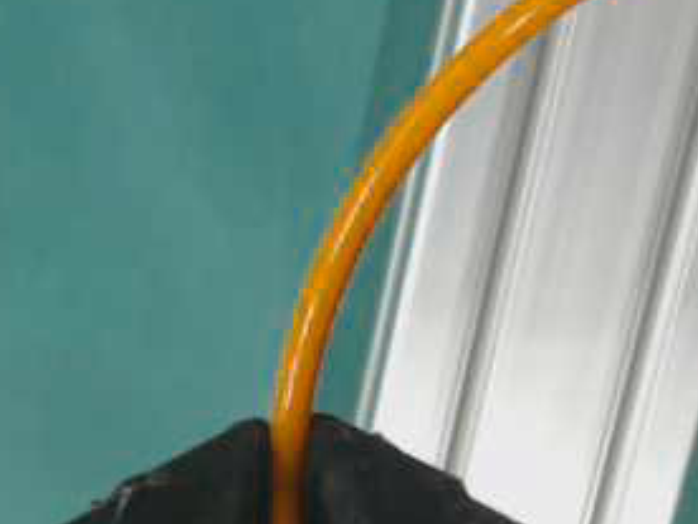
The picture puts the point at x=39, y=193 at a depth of 33.4 centimeters.
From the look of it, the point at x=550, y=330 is 31.8 centimeters from the camera.
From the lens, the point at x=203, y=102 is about 33.2 centimeters away.
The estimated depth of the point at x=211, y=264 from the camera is 34.1 centimeters.
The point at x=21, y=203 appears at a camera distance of 33.4 centimeters.
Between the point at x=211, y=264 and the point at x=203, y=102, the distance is 3.4 centimeters.
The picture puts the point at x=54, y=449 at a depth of 35.3 centimeters.
